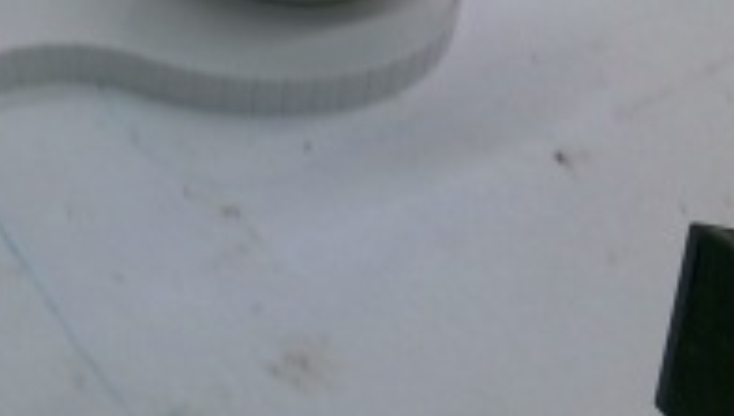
Prompt: Work out how far pixel <43, 58> is from the camera's viewpoint. Roughly is fine.
Response: roughly 10 inches

Prompt: Estimate depth: pixel <357, 260>. Roughly is fine.
Response: roughly 9 inches

Prompt: How far apart, point to point, are pixel <440, 414> and pixel <43, 58>? Roughly is fine.
Response: roughly 7 inches

Prompt: Along the viewing direction, how far away is pixel <207, 256>? Roughly is fine.
Response: roughly 9 inches

